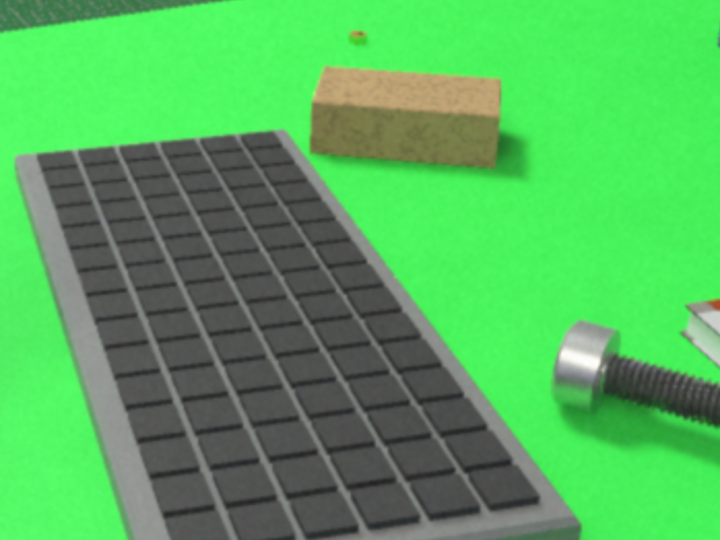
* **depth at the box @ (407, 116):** 673 millimetres
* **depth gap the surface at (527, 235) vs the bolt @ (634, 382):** 130 millimetres
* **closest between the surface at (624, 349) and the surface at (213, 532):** The surface at (213, 532)
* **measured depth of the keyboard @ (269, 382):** 481 millimetres
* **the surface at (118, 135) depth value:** 696 millimetres
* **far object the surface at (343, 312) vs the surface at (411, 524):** The surface at (343, 312)
